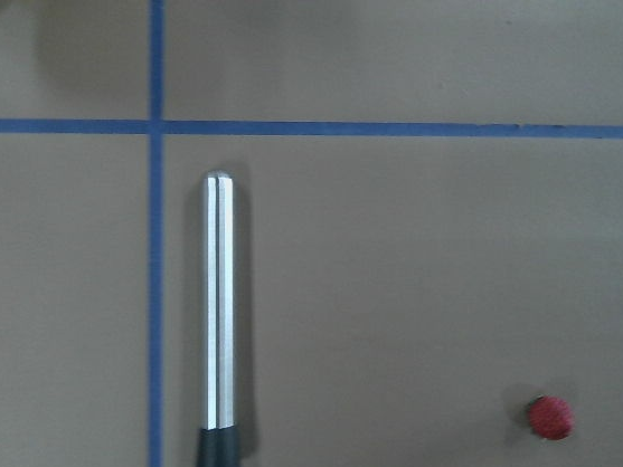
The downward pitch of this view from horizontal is 82 degrees.
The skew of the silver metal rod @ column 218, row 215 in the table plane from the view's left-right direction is 90 degrees.
